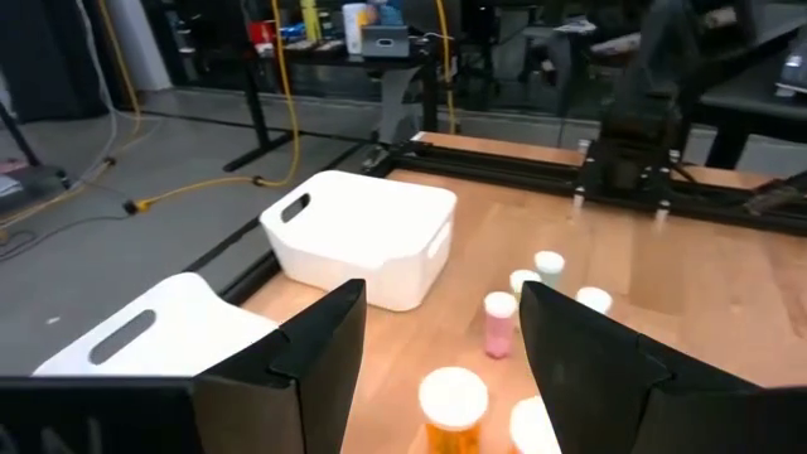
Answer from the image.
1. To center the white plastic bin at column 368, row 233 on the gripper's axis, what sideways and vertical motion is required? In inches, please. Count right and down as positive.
(-2.5, 5.4)
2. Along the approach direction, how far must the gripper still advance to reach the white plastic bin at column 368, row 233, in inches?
16.6
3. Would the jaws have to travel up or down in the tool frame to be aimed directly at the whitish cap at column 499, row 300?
down
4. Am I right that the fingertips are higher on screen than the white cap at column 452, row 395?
Yes
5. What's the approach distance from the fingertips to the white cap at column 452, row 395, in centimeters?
12.7
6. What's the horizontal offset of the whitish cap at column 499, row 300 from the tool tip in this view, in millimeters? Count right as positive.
70
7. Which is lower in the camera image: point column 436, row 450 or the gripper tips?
Point column 436, row 450
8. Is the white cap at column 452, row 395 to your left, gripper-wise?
No
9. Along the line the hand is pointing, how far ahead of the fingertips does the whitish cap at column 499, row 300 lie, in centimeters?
21.9
